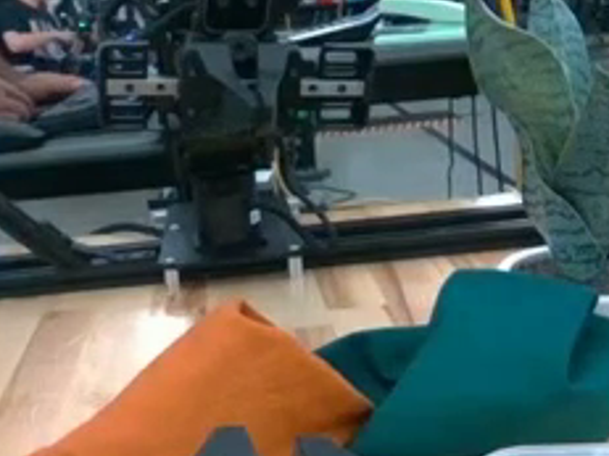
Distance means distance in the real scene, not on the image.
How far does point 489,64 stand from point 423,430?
183 millimetres

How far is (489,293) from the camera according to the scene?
0.458 metres

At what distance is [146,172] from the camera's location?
1.122 m

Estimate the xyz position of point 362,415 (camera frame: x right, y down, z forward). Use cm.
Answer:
(2.8, 9.5, 43.4)

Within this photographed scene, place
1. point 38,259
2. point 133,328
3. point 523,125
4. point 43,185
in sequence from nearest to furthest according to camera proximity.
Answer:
1. point 523,125
2. point 133,328
3. point 38,259
4. point 43,185

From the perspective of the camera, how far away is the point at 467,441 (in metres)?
0.410

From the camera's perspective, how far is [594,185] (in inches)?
18.03

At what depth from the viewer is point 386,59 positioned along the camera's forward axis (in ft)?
3.457

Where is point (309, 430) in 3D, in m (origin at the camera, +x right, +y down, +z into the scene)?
(0.002, 0.099, 0.416)

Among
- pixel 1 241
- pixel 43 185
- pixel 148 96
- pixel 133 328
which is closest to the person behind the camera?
pixel 148 96

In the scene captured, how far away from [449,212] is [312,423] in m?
0.478

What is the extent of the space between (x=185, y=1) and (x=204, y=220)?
8.31 inches

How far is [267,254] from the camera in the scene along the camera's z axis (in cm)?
76.2

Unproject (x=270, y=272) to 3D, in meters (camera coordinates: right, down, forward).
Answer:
(-0.033, 0.041, 0.774)

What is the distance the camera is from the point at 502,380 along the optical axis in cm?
40.9

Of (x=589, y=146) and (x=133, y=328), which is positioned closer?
(x=589, y=146)

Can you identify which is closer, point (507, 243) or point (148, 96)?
point (148, 96)

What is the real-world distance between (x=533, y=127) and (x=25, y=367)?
378 millimetres

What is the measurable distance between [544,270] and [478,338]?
112mm

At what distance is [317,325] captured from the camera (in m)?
0.649

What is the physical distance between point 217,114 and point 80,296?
0.265 meters

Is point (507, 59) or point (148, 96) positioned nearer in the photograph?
point (507, 59)

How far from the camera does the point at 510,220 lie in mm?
845
